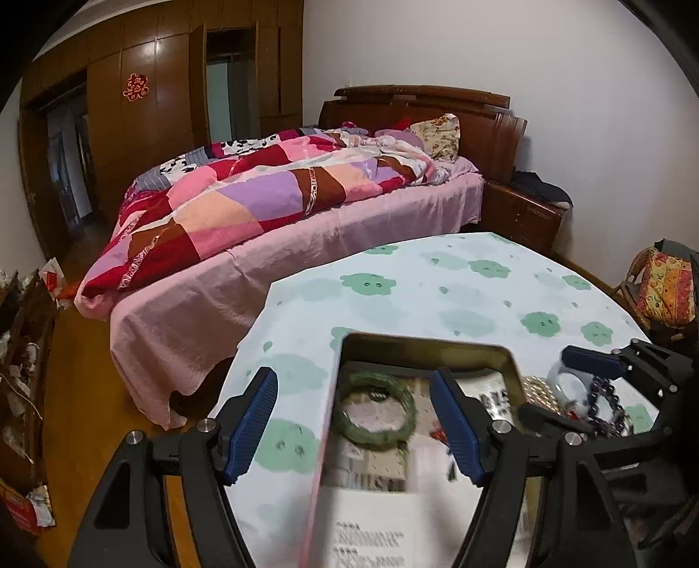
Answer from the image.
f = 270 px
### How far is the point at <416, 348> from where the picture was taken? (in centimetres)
21.3 cm

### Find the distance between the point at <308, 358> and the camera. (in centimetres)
24.0 cm

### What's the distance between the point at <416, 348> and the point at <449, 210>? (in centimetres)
122.5 cm

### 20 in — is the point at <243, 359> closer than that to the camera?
yep

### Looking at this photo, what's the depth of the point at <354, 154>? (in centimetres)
114.8 cm

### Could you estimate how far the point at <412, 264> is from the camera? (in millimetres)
364 mm

